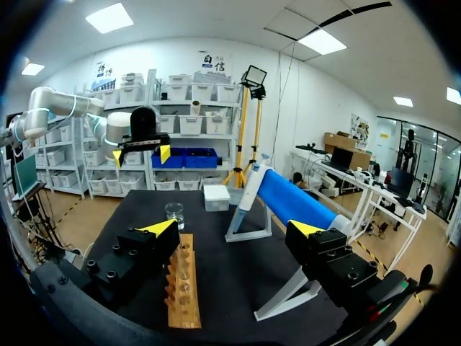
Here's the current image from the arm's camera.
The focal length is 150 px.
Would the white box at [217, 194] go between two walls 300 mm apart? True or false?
True.

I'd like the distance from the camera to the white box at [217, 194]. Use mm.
650 mm.

